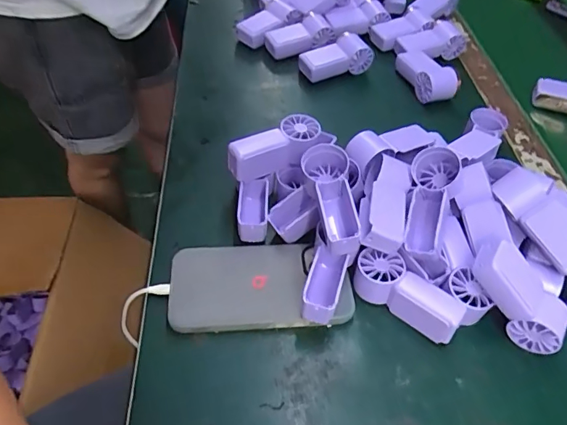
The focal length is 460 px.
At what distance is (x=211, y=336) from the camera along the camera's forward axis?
37.2 cm

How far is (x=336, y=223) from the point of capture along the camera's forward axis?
1.375 feet

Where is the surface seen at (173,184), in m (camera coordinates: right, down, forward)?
(-0.112, -0.028, 0.468)

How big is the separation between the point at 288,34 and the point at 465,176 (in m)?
0.36

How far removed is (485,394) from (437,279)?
0.304 feet

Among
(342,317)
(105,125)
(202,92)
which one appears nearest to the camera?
(342,317)

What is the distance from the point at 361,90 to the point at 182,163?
0.952 feet

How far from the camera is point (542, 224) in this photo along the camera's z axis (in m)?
0.38

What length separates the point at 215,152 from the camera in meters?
0.49

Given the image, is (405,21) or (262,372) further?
(405,21)

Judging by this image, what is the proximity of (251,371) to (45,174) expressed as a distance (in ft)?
4.44

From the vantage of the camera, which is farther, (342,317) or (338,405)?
(342,317)

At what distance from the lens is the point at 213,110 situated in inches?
22.17

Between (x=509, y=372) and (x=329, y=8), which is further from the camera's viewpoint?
(x=329, y=8)

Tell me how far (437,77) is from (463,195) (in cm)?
21.4

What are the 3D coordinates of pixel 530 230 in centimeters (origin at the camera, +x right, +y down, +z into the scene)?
(20.8, 1.5, 38.5)

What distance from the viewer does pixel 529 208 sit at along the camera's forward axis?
15.15 inches

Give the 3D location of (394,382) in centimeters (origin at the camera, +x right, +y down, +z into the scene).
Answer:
(8.5, 13.0, 35.3)

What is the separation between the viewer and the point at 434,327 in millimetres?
364

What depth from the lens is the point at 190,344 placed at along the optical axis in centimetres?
37.2

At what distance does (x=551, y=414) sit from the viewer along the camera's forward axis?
1.123 ft

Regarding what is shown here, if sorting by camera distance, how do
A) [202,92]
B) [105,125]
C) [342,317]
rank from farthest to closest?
[105,125] > [202,92] > [342,317]

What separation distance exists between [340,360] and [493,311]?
13.9 centimetres
